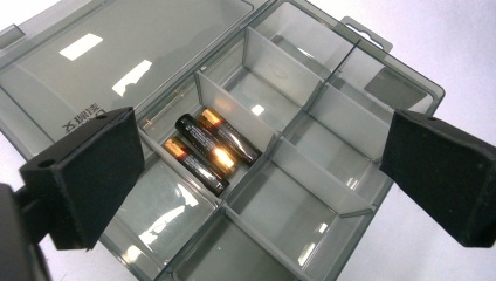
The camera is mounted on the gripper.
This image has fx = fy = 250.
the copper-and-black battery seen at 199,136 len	50 millimetres.
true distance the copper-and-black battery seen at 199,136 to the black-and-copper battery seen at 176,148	17 millimetres.
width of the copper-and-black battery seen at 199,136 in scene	14 millimetres.
